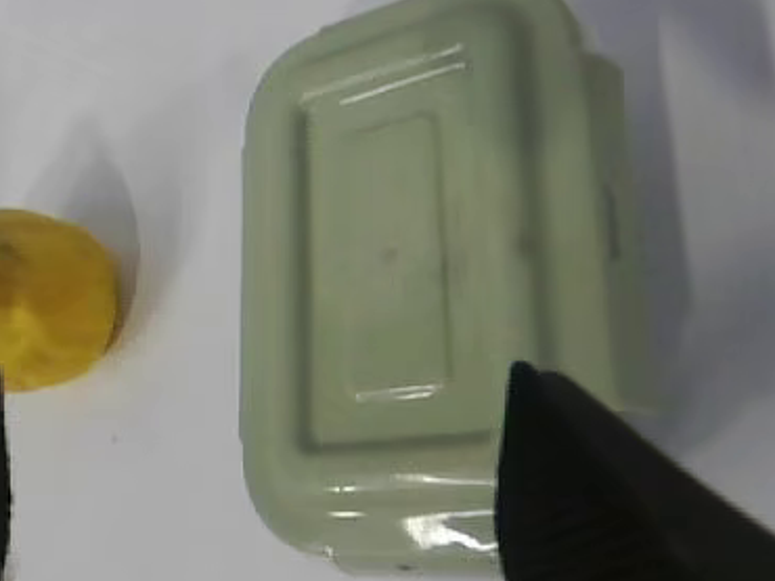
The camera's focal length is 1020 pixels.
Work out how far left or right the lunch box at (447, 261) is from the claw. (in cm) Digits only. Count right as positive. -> 5.0
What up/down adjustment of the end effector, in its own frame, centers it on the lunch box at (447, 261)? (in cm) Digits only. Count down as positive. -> 3.9
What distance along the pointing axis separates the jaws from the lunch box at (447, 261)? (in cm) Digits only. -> 12.3
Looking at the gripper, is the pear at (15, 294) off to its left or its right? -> left
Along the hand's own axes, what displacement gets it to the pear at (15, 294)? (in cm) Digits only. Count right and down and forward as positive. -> [-7.7, 9.6, 21.4]
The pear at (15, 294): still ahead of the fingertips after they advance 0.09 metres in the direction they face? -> Yes
